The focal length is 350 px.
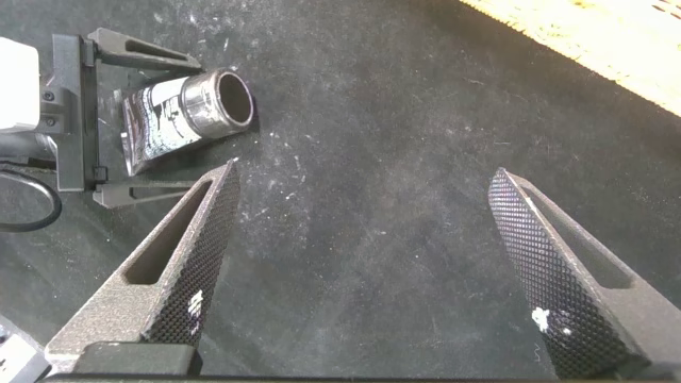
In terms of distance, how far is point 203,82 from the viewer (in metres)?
0.241

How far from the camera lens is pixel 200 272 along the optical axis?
0.098m

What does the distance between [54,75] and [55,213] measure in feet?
0.325

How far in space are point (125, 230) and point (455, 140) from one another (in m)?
0.291

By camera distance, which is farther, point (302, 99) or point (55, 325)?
point (55, 325)

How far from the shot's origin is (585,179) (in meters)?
0.235

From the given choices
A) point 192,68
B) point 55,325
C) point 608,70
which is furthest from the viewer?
point 55,325

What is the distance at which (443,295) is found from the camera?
0.258 meters

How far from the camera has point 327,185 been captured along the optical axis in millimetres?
273

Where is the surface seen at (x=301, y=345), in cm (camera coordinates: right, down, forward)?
(-3.0, 12.3, 28.2)

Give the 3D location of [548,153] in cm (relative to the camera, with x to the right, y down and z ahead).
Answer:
(14.7, -2.9, 23.9)

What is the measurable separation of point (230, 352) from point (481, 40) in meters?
0.316

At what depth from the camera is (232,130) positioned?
25.6 cm

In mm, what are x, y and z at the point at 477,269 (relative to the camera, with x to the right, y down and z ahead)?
(102, 54, 253)

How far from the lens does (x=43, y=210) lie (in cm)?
32.3

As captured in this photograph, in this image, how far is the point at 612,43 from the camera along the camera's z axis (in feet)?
0.658

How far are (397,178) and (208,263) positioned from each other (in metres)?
0.182

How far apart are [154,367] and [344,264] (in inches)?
8.35

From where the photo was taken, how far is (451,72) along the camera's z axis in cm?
25.0

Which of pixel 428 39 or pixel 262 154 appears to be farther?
pixel 262 154

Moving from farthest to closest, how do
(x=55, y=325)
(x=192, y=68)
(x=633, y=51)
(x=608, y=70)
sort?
1. (x=55, y=325)
2. (x=192, y=68)
3. (x=608, y=70)
4. (x=633, y=51)

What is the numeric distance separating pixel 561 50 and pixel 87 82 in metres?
0.329

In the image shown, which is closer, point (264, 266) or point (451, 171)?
point (451, 171)
